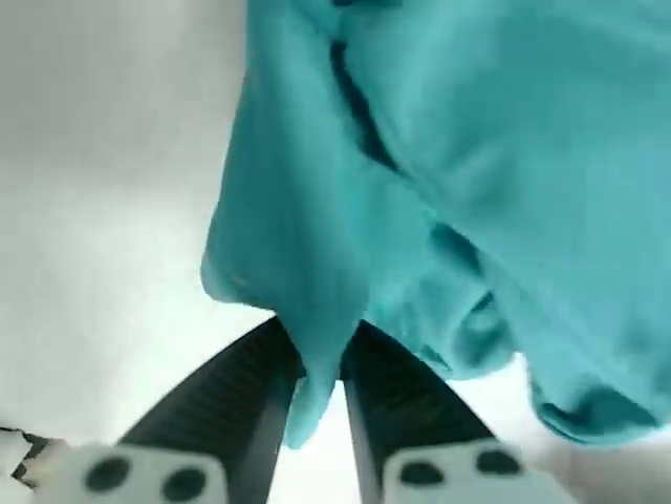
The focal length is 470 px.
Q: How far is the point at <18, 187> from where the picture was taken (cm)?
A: 14.9 cm
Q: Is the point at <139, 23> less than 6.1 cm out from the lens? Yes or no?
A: no
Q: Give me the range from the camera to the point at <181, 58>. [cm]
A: 13.3 cm
